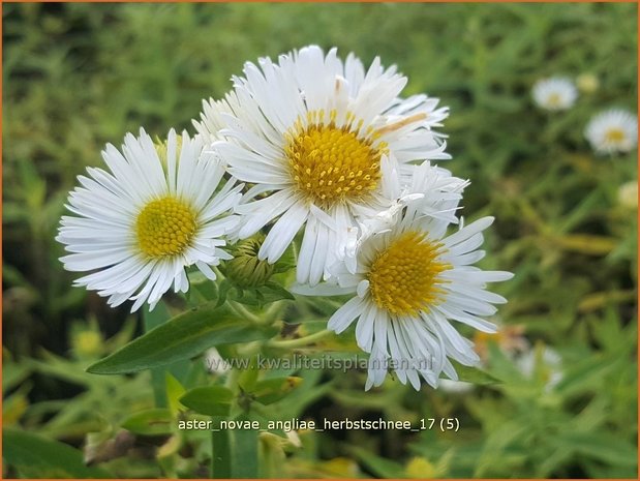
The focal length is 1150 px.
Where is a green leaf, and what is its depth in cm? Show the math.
Location: (180, 340)
Endpoints: (87, 369), (271, 328)
Size in the image = sqrt((271 - 87)^2 + (369 - 328)^2) = 189 px
Physical size: about 2.7 cm
Distance = focal length * physical size / size in the image = 1150 * 2.7 / 189 = 16.4 cm
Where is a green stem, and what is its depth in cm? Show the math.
Location: (300, 340)
Endpoints: (267, 344), (332, 333)
Size in the image = sqrt((332 - 267)^2 + (344 - 333)^2) = 66 px
Physical size: about 1.0 cm
Distance = focal length * physical size / size in the image = 1150 * 1.0 / 66 = 17.4 cm
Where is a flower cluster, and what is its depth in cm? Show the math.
Location: (305, 188)
Endpoints: (88, 170), (510, 275)
Size in the image = sqrt((510 - 88)^2 + (275 - 170)^2) = 435 px
Physical size: about 6.3 cm
Distance = focal length * physical size / size in the image = 1150 * 6.3 / 435 = 16.7 cm
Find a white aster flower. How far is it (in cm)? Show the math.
Location: (318, 147)
Endpoints: (238, 207), (424, 95)
Size in the image = sqrt((424 - 238)^2 + (207 - 95)^2) = 217 px
Physical size: about 3.2 cm
Distance = focal length * physical size / size in the image = 1150 * 3.2 / 217 = 17.0 cm
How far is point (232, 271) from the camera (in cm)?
16.1
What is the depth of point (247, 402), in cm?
17.8
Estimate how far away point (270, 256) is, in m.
0.158
